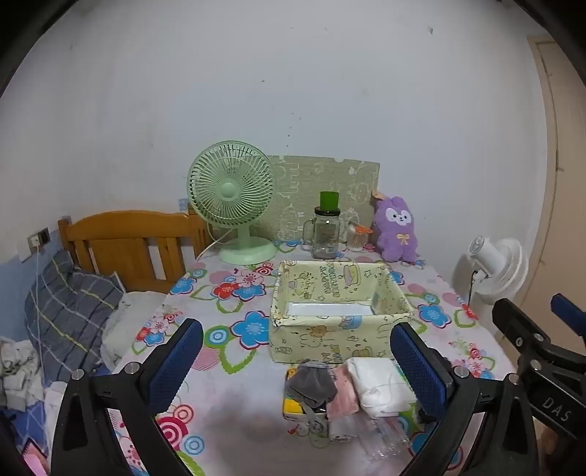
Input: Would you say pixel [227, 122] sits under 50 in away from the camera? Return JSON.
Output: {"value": true}
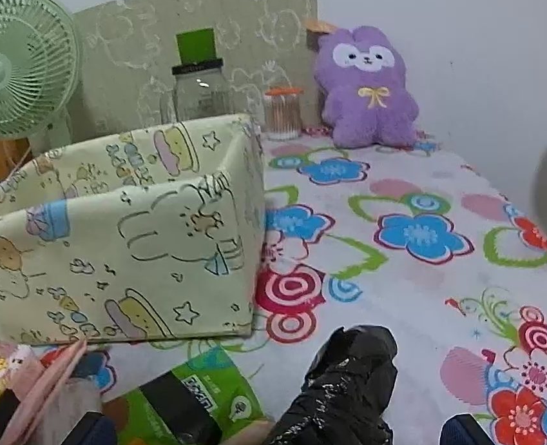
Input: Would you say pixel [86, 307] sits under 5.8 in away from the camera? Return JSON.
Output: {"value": false}
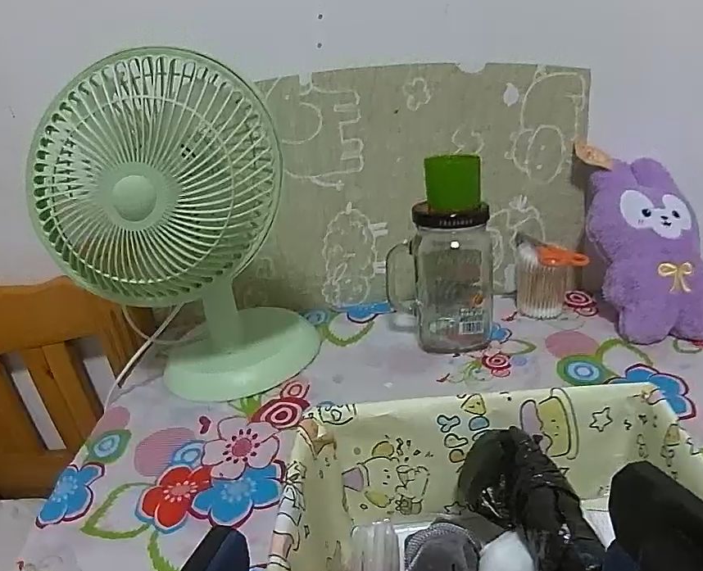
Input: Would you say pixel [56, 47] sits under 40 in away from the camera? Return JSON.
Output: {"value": true}
